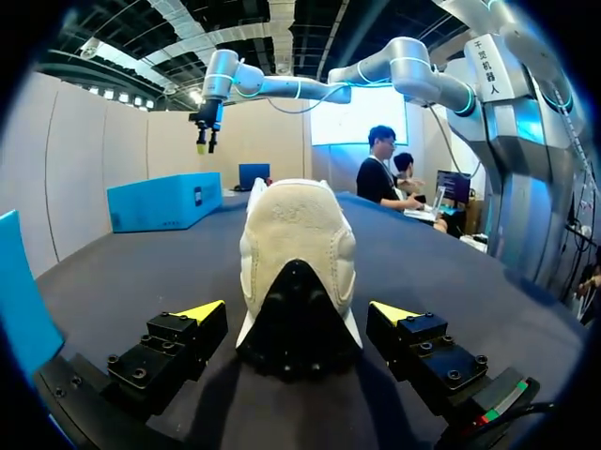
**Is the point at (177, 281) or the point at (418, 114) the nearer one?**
point at (177, 281)

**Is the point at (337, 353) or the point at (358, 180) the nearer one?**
point at (337, 353)

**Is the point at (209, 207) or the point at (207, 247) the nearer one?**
point at (207, 247)

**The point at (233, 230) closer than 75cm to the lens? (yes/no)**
Yes.

